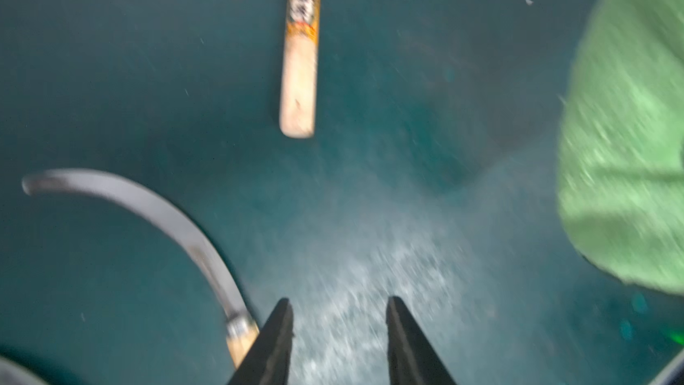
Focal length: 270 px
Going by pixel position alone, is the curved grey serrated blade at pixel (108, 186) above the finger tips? Yes.
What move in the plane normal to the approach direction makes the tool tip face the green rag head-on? To point right at the green rag, I need to shift 5.4 in to the right and 0.5 in up.
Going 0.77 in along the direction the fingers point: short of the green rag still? yes
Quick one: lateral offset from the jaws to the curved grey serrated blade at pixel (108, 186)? Laterally, the curved grey serrated blade at pixel (108, 186) lies away from the gripper tips by 6.1 in to the left.
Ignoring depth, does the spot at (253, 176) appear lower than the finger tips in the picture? No.
